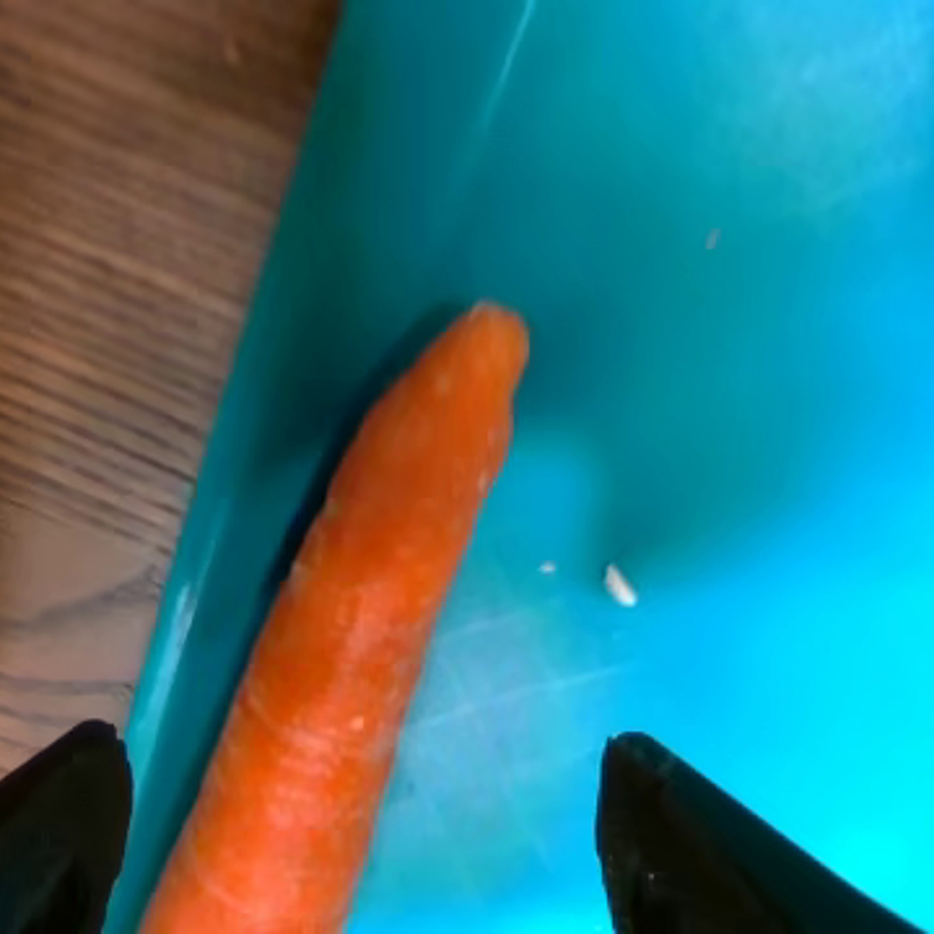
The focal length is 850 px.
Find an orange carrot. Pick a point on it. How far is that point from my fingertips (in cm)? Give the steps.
Where the fingertips would meet: pixel (357, 767), depth ≈ 9.5 cm
Orange carrot: pixel (268, 854), depth ≈ 11.0 cm
Ahead = object depth - fingertip depth = 11.0 - 9.5 = 1.5 cm
Right of the fingertips ≈ -1.2 cm
Down from the fingertips ≈ 1.7 cm
Total distance = √(ahead² + right² + down²) = √(1.5² + (-1.2)² + 1.7²) = 2.6 cm
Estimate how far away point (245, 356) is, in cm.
10.5
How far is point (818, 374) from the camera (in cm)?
10.1
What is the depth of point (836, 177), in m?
0.093
